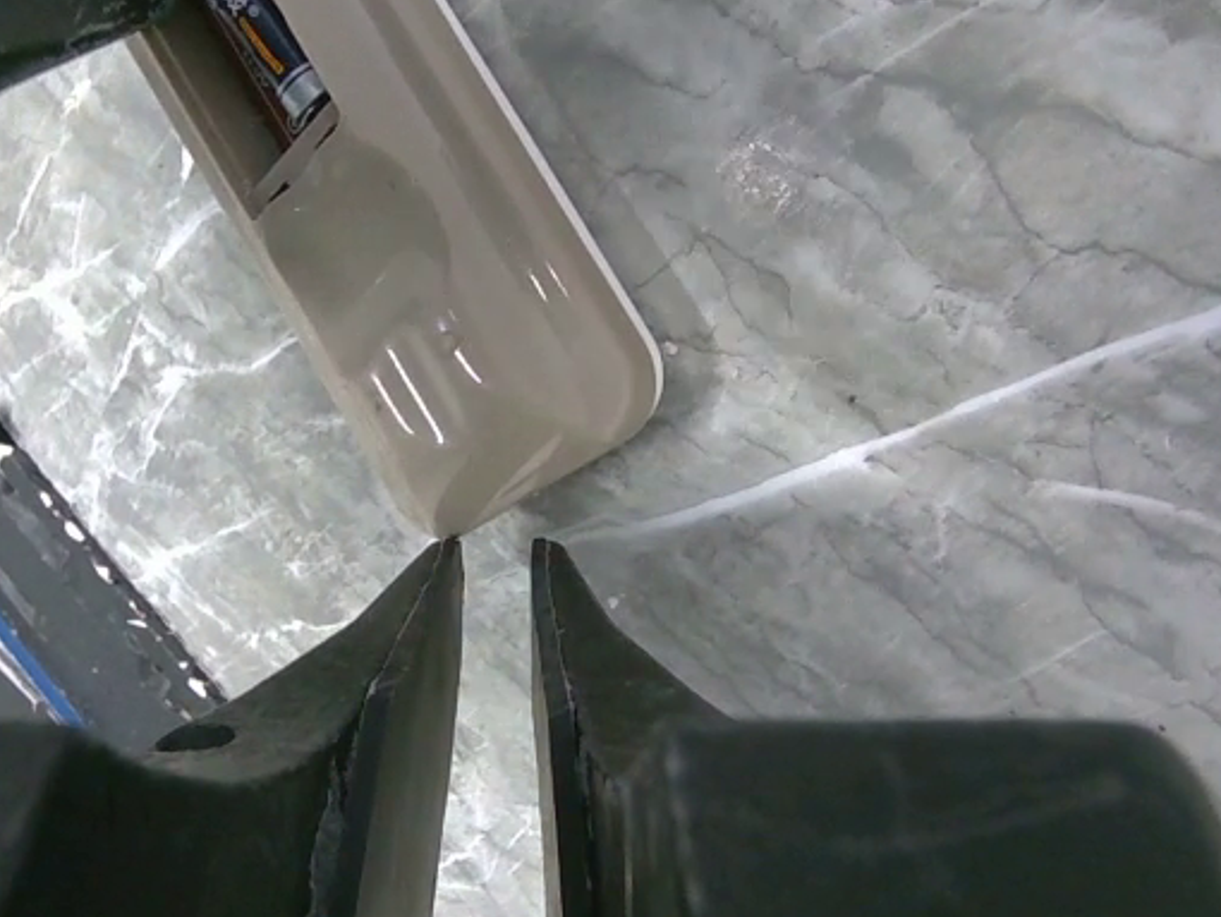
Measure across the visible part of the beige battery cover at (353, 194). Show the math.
True size ≈ 4.4 cm
Opposite edges: (251, 256), (506, 103)
Apparent size = √((506 − 251)² + (256 − 103)²) = 297 px
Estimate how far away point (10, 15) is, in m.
0.114
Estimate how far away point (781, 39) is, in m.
0.113
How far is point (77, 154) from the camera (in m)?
0.192
